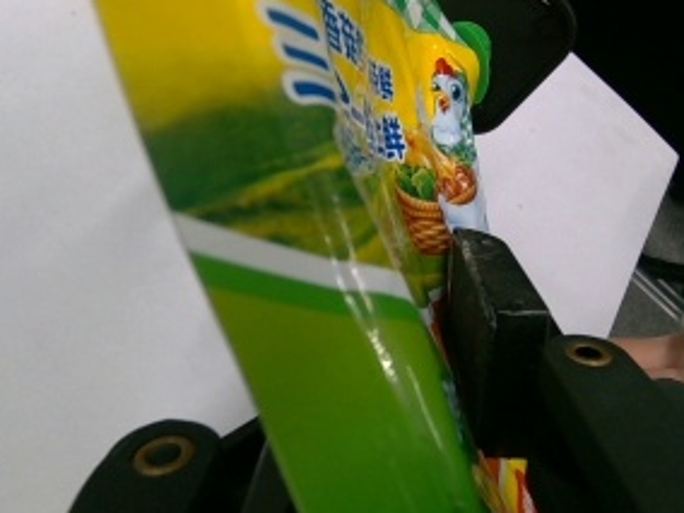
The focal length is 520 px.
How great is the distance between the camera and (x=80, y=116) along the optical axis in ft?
0.912

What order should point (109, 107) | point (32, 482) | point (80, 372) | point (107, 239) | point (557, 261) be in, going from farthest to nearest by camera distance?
point (557, 261) → point (109, 107) → point (107, 239) → point (80, 372) → point (32, 482)

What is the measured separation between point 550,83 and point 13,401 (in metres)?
0.432

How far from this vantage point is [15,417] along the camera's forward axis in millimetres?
219

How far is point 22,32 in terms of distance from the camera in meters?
0.285

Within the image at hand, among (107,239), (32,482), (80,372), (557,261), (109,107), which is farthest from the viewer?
(557,261)

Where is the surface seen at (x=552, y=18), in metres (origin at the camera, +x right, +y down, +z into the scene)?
(0.079, -0.089, 0.190)

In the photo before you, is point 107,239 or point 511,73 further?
point 107,239

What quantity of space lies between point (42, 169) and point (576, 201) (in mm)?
351

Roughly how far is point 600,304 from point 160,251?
0.965 ft

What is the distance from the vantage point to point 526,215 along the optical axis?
368 millimetres

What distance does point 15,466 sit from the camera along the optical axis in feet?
0.696

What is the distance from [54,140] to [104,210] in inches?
1.72

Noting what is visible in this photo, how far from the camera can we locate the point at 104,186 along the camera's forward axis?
0.881 ft

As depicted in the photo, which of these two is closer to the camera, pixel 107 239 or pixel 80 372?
pixel 80 372

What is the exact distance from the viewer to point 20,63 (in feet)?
0.910

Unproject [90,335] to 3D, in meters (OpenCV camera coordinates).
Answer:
(-0.112, 0.036, 0.240)

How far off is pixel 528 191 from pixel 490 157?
0.125ft

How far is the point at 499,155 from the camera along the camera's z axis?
1.251ft

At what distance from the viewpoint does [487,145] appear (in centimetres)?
38.0

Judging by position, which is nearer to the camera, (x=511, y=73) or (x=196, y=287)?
(x=511, y=73)

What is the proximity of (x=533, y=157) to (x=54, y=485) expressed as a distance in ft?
1.176

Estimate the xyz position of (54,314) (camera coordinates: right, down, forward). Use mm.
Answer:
(-126, 26, 238)
